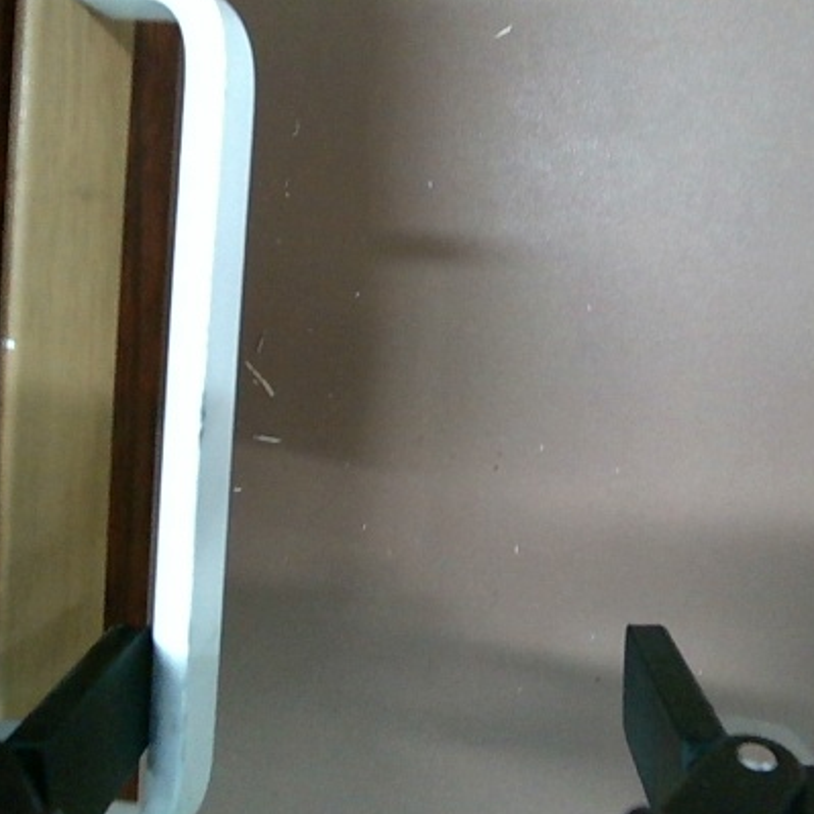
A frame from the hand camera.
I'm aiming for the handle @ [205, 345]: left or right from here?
Looks like left.
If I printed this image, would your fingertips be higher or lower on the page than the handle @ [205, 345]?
In the image, the fingertips appear lower than the handle @ [205, 345].
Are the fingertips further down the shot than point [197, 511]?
Yes.
